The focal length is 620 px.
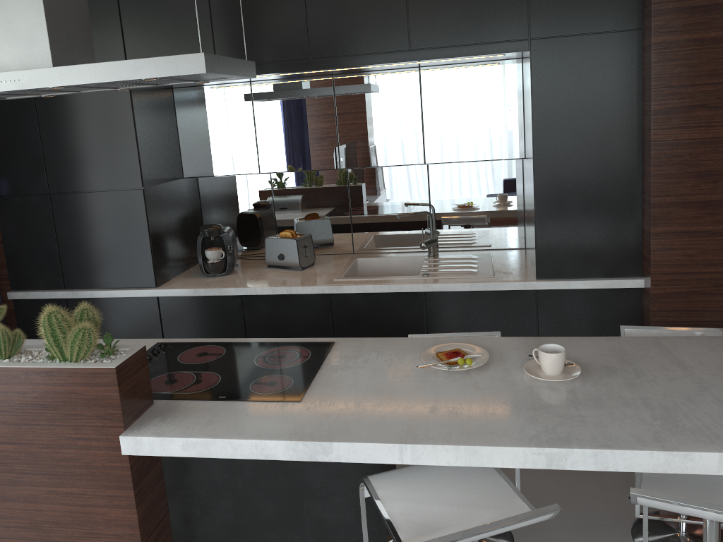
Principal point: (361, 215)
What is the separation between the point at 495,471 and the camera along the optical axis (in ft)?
5.71

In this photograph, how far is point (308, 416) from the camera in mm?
1878

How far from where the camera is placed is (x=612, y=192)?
2.96 meters

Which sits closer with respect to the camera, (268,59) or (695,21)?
(695,21)

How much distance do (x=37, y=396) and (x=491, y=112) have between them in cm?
256

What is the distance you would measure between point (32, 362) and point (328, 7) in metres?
2.03

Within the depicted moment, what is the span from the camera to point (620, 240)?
118 inches

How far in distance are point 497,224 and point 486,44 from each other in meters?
1.21

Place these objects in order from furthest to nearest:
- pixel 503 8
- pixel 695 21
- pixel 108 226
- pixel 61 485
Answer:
pixel 108 226 > pixel 503 8 > pixel 695 21 > pixel 61 485

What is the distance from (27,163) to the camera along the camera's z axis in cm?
349

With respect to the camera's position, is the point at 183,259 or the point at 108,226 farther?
the point at 183,259

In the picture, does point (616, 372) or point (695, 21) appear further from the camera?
point (695, 21)

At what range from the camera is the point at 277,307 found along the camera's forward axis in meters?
3.37

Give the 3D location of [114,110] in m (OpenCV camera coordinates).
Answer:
(-1.32, -0.56, 3.33)

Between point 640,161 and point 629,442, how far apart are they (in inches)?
65.4

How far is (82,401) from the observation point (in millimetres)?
1882

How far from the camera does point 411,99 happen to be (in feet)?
11.5

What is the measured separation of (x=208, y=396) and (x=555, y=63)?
2.10 metres

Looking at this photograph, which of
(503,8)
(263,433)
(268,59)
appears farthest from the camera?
(268,59)

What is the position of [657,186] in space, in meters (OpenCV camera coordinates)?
(1.32, -0.13, 2.79)

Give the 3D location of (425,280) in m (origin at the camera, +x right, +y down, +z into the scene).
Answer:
(0.33, 0.34, 3.24)

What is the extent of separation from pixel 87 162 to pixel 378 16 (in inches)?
69.5

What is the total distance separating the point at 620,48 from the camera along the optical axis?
2840 mm
